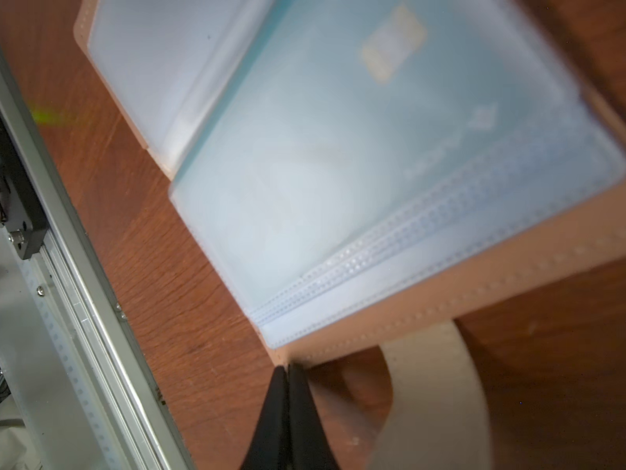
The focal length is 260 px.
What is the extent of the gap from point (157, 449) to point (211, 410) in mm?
82

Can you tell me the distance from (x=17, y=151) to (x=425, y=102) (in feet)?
0.94

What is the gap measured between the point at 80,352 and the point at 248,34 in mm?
265

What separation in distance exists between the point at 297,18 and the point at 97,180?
0.464ft

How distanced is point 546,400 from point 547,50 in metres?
0.07

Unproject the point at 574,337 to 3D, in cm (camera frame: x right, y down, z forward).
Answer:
(5.6, 2.1, 6.2)

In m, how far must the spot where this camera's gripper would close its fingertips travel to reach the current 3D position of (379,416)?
0.03

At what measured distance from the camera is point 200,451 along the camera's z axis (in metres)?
0.15

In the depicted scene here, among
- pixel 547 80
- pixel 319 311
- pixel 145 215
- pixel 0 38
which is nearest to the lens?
pixel 547 80

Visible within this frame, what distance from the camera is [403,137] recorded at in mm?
57

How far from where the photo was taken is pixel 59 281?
0.20m

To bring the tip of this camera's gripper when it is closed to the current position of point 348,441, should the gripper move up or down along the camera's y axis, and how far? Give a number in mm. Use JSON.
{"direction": "down", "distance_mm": 21}

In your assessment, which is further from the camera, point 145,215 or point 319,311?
point 145,215

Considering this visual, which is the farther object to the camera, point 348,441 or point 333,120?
point 348,441

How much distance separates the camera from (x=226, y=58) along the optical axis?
74mm

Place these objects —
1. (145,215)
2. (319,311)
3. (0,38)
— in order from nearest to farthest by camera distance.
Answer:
1. (319,311)
2. (145,215)
3. (0,38)

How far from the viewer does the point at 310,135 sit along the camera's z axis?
0.07 meters

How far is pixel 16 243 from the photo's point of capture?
0.20 m

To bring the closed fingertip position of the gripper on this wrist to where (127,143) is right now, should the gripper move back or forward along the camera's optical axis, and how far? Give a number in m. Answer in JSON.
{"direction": "forward", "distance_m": 0.021}

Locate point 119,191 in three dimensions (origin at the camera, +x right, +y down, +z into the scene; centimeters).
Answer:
(-10.2, -2.1, 13.0)

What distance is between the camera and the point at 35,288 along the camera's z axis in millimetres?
226

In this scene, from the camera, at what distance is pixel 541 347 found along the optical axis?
6.5cm

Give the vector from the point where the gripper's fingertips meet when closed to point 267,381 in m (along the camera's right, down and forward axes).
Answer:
(-0.013, 0.009, 0.017)

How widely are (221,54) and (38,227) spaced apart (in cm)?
21.9

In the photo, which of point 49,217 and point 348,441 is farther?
point 49,217

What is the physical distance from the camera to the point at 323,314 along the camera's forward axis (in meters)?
0.08

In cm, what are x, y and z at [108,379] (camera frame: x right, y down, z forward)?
(-15.8, 10.4, 19.3)
